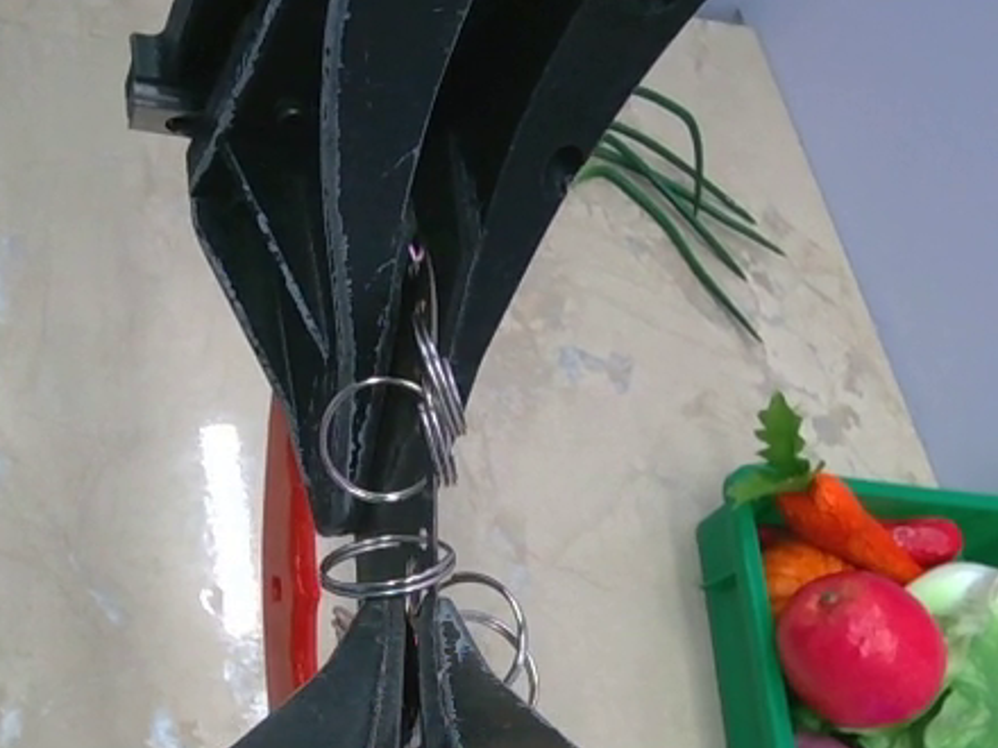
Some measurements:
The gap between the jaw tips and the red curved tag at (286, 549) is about 2.7 in.
